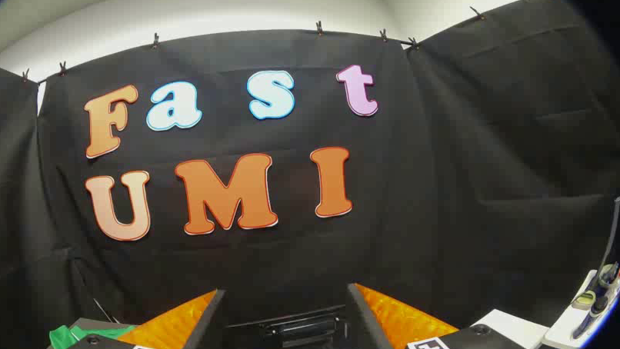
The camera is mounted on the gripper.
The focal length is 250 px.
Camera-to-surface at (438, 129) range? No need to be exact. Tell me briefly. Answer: That's 120 cm.
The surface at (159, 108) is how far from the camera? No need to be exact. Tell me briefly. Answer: Depth: 93 cm.
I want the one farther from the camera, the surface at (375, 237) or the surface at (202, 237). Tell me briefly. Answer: The more distant is the surface at (375, 237).
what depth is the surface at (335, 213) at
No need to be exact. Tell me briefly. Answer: It's 107 cm away.
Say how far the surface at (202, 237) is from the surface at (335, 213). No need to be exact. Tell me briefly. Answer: The distance is about 58 cm.
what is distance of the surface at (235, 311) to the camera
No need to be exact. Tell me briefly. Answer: The depth is 95 cm.
